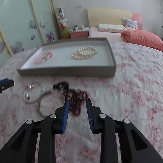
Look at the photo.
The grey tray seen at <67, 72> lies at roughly 19.7cm from the camera.
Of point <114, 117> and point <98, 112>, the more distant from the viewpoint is point <114, 117>.
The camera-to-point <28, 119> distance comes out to 13.6cm.
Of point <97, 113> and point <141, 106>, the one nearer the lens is point <97, 113>.
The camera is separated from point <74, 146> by 9.9cm.
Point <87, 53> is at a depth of 26.9cm.
